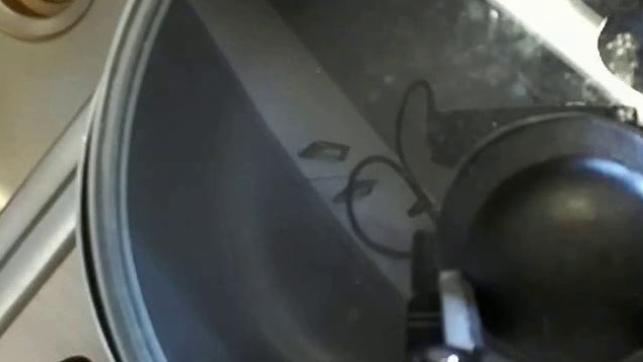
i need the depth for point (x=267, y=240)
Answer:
About 220 mm
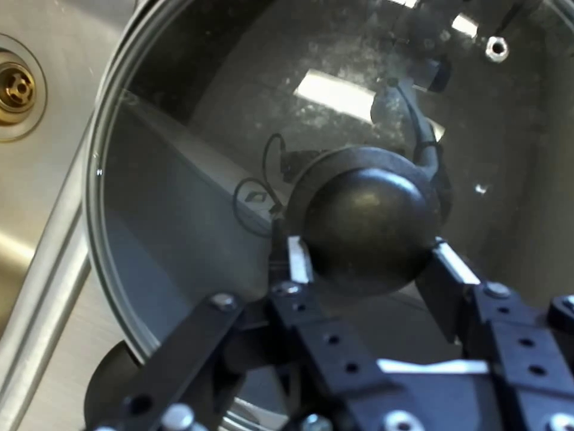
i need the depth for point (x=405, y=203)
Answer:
About 152 mm
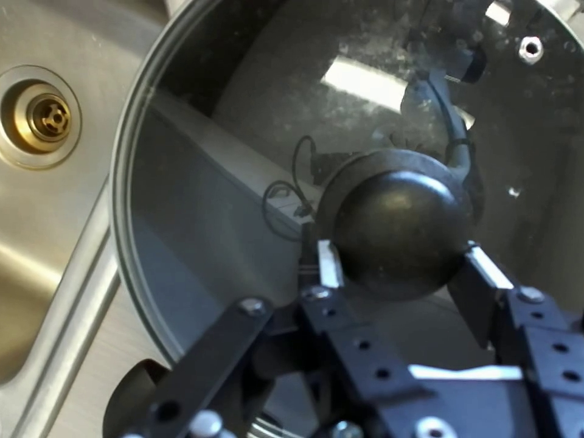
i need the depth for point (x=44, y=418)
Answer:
About 370 mm
